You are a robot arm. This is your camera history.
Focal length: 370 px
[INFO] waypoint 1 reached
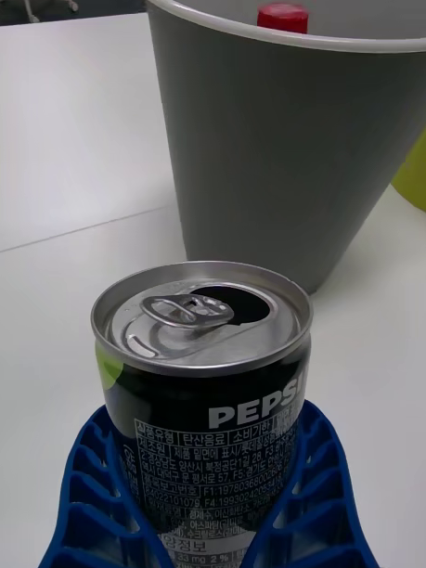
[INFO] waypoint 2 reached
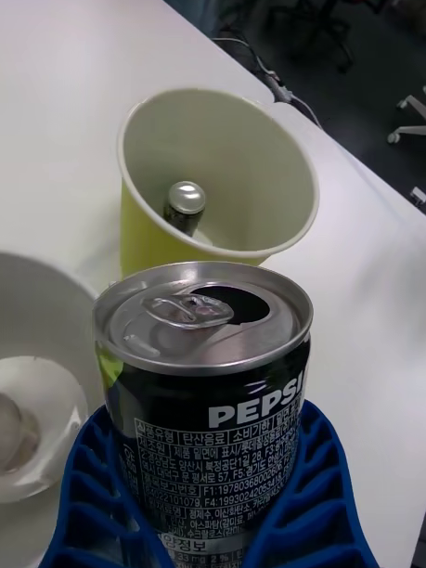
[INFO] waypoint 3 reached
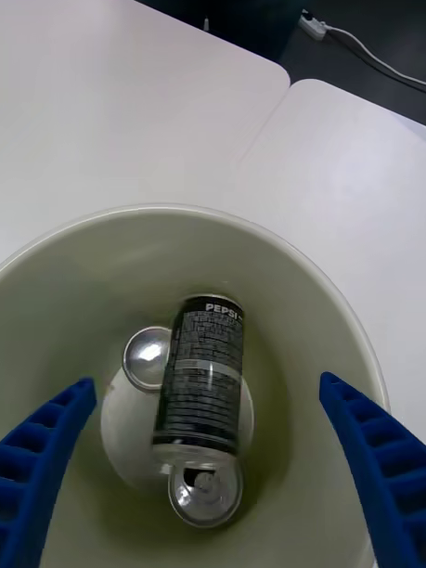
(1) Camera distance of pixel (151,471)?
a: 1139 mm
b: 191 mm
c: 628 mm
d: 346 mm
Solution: d
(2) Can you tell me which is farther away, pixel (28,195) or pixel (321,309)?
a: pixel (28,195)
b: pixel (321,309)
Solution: a
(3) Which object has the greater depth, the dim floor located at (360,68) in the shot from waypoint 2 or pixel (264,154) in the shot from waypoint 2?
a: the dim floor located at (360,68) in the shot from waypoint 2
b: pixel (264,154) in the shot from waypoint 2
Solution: a
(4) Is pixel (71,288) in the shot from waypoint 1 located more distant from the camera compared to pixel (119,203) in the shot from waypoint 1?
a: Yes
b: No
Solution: b
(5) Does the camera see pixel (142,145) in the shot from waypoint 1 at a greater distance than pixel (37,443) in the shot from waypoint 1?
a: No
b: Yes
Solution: b
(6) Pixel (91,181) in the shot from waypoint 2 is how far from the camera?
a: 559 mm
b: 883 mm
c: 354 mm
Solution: a
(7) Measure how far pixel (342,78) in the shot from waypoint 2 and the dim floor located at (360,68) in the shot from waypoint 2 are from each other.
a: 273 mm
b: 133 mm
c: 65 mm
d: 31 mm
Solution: a
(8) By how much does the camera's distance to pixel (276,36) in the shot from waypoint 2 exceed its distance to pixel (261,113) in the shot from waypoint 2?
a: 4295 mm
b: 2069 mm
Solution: b
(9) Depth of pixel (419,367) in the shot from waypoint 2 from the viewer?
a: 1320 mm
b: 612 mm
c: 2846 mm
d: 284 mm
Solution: b
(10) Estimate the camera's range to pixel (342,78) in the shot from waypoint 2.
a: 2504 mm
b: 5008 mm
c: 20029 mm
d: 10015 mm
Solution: a
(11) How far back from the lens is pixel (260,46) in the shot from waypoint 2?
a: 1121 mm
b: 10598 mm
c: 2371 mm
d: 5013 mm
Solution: c
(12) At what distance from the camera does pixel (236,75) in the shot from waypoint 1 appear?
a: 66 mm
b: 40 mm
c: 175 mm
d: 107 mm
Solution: c
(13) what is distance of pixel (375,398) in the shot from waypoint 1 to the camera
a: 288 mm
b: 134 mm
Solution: a
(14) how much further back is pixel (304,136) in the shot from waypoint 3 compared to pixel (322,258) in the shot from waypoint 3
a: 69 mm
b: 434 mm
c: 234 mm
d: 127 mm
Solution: a
